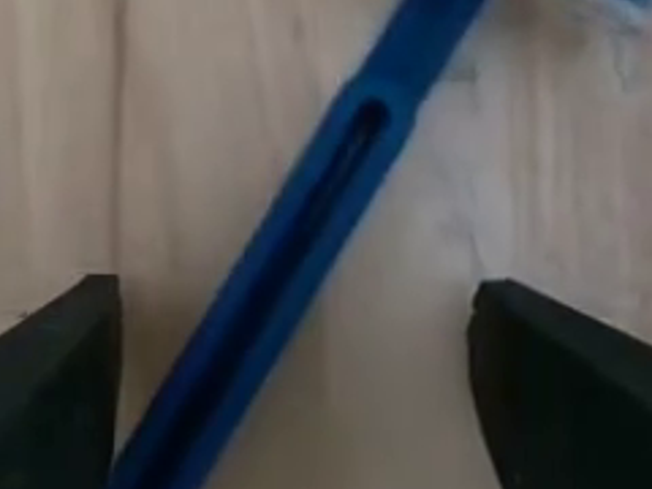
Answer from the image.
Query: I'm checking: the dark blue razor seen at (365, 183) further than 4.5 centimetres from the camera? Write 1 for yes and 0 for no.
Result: 1
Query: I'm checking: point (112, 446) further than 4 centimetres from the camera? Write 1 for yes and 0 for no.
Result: 1
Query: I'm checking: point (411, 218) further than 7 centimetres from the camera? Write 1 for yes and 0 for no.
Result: 1
